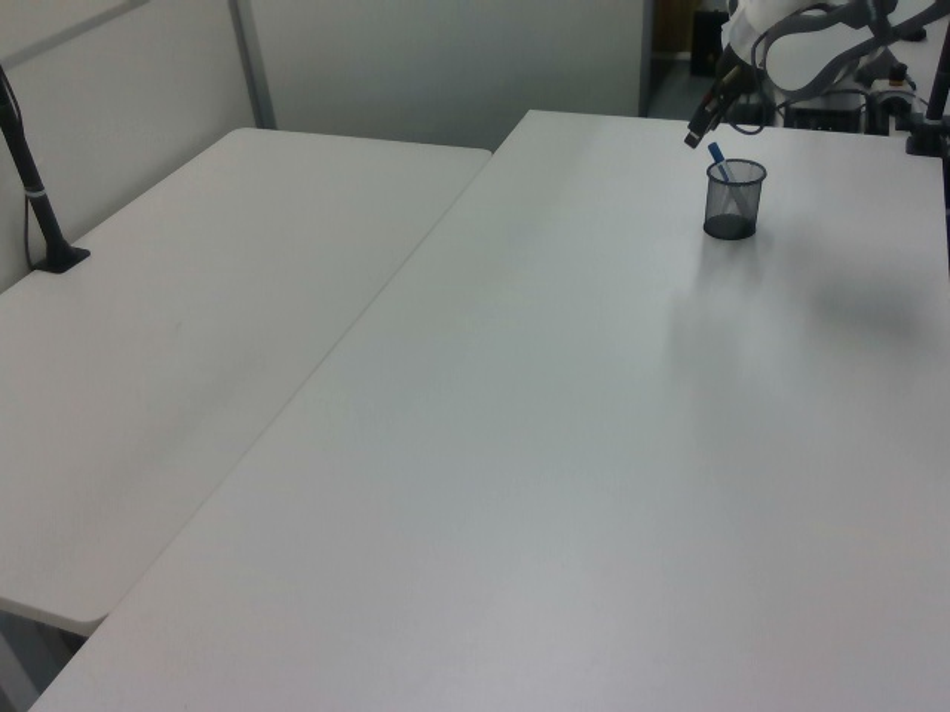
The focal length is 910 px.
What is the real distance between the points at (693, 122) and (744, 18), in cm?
16.8
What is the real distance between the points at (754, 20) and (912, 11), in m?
0.25
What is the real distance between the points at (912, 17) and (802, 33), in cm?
12.3
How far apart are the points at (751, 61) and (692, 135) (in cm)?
16.4
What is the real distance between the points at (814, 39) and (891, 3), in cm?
9.2
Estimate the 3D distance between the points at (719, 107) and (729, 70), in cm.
6.4
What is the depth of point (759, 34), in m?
1.20
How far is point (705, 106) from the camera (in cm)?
129.3
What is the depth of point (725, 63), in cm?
126.8
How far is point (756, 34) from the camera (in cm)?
119.8
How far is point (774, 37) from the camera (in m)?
1.10
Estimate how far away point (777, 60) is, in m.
1.09
